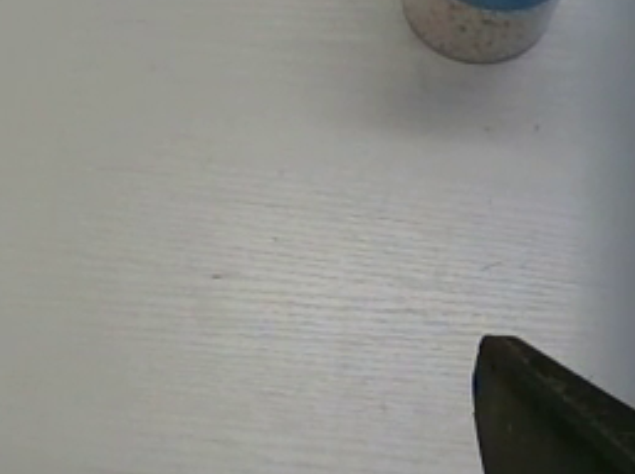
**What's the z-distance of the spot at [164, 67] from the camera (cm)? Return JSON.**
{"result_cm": 37.7}

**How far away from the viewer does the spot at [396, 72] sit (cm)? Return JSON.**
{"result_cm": 38.0}

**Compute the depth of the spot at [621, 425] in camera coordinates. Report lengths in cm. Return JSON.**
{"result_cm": 10.6}

